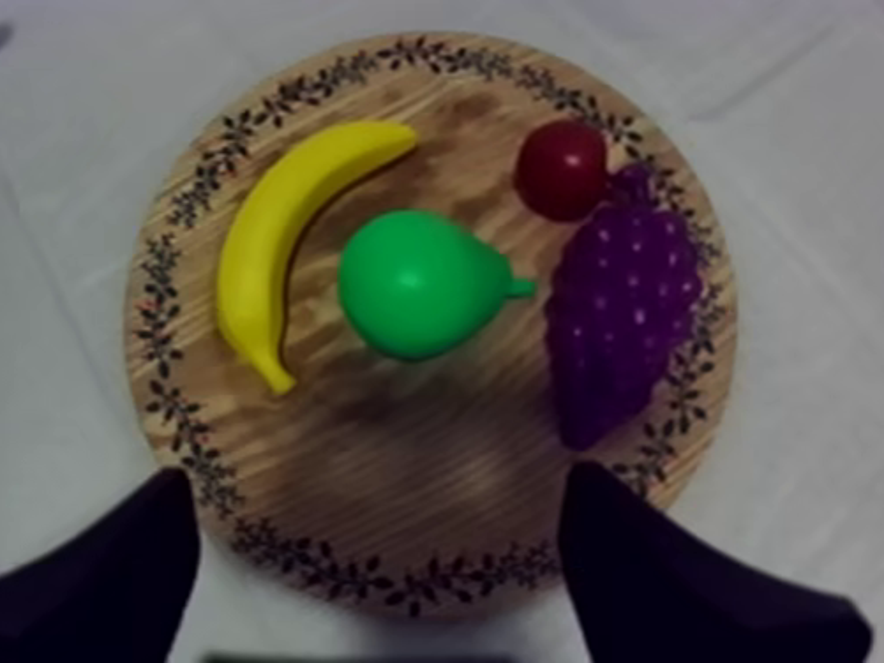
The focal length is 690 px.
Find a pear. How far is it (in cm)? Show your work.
Pixel: (420, 283)
Opposite edges: (378, 216), (467, 339)
Size in pixels = sqrt((467 - 378)**2 + (339 - 216)**2) = 152 px
Real size ~ 6.4 cm
Distance = focal length * real size / size in pixels = 690 * 6.4 / 152 = 29.1 cm
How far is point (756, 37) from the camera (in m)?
0.367
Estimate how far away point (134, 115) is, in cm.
37.6
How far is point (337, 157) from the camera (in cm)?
32.2
